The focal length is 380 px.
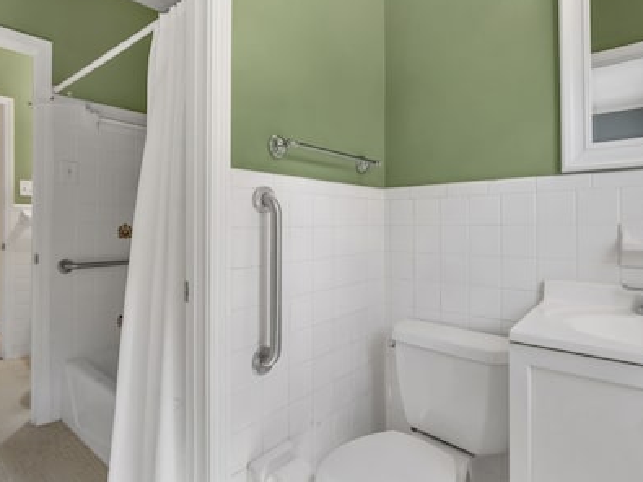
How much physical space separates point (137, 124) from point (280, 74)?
1.59 metres

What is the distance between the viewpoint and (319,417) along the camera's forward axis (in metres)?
1.44

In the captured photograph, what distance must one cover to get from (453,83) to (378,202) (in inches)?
22.9

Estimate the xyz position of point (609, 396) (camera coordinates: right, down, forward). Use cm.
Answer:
(65, 35, 86)

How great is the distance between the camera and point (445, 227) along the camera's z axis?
154 cm

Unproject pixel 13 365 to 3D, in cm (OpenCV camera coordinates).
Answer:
(-237, 95, 303)

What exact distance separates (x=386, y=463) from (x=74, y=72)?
270 cm

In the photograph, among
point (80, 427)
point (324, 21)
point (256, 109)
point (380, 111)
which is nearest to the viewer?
point (256, 109)

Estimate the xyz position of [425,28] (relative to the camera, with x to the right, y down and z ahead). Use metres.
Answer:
(0.45, -0.93, 1.59)

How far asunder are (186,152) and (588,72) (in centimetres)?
134

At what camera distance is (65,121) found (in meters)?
2.21

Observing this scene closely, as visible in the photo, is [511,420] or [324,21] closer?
[511,420]

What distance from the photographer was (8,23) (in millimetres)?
2072

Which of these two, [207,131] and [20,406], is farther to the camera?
[20,406]

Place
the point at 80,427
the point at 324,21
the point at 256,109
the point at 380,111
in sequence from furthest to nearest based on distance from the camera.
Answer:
the point at 80,427 → the point at 380,111 → the point at 324,21 → the point at 256,109

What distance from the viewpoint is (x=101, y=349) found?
2385 millimetres

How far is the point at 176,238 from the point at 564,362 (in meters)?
1.11

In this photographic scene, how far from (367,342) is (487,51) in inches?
50.4

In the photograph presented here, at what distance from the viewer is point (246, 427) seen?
1.18 meters

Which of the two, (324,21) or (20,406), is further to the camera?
(20,406)

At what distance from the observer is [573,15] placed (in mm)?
1227

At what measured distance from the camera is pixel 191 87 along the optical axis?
109 centimetres

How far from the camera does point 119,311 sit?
2505 millimetres
